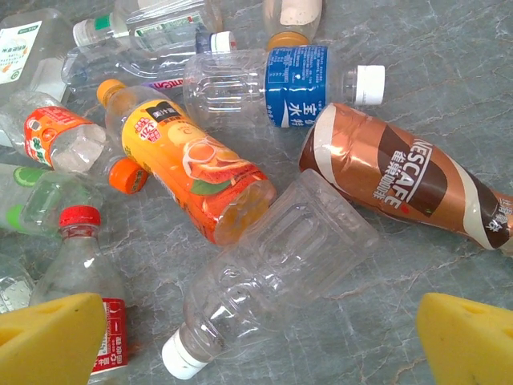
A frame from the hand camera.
Which lies at a smaller distance from the gripper's fingertips, the brown Nescafe bottle seen at column 393, row 180 or the blue-labelled bottle seen at column 280, row 84?
the brown Nescafe bottle
Left or right: in which direction does the red-capped bottle seen at column 80, row 272 need to move to be horizontally centred, with the camera kept still?
right
Which direction, right or left, would a robot push the orange juice bottle seen at column 188, row 164 to get it to the brown Nescafe bottle seen at column 393, row 180?
right
